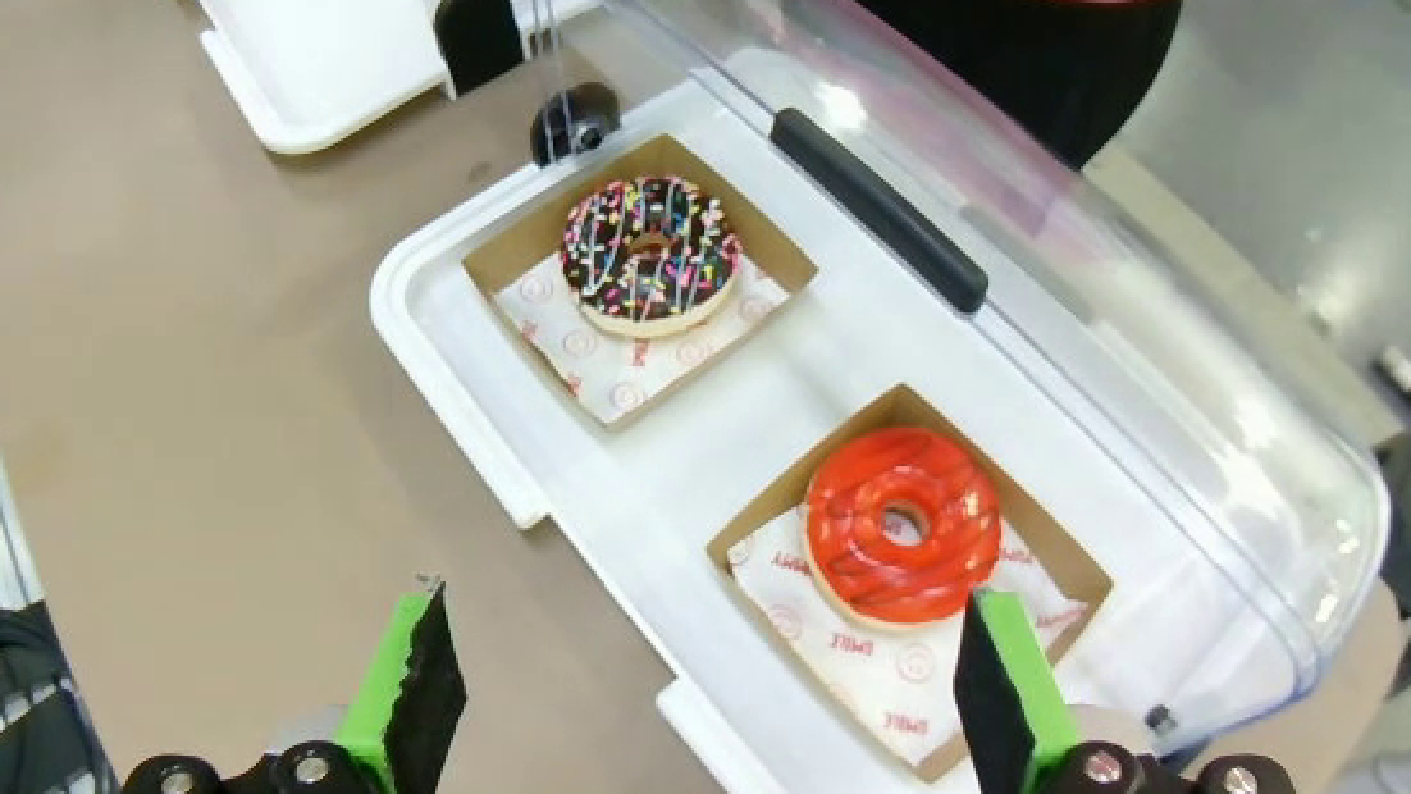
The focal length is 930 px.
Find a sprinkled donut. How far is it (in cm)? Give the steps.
Position in the image: (649, 247)
Endpoints: (573, 293), (725, 218)
Size in pixels = sqrt((725 - 573)^2 + (293 - 218)^2) = 169 px
True size ≈ 8.9 cm
Depth = focal length * true size / size in pixels = 930 * 8.9 / 169 = 49.0 cm
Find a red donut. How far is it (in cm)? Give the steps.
Position in the image: (918, 475)
Endpoints: (903, 429), (903, 626)
Size in pixels = 626 - 429 = 197 px
True size ≈ 9.0 cm
Depth = focal length * true size / size in pixels = 930 * 9.0 / 197 = 42.5 cm
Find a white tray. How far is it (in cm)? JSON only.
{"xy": [318, 42], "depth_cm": 61.8}
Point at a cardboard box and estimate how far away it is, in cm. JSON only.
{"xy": [1071, 567], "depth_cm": 40.2}
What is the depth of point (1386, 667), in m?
0.39
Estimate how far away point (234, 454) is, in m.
0.46
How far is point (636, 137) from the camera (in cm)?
53.7
